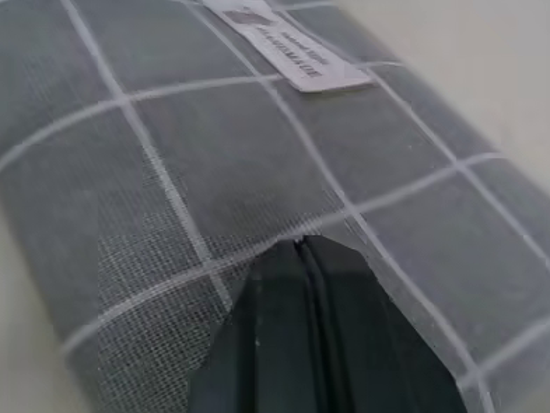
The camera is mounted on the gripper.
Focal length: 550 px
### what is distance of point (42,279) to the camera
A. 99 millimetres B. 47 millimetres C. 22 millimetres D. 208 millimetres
A

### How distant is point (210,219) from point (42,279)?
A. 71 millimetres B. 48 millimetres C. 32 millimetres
C

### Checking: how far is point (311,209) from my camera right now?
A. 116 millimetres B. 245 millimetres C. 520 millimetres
A

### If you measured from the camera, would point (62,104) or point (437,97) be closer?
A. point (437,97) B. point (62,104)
B

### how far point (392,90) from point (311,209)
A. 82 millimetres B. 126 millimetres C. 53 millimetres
C

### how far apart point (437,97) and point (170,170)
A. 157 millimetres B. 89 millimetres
B

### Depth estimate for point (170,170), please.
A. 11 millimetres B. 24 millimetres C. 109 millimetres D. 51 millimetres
C

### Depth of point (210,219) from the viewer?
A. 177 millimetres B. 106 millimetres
B

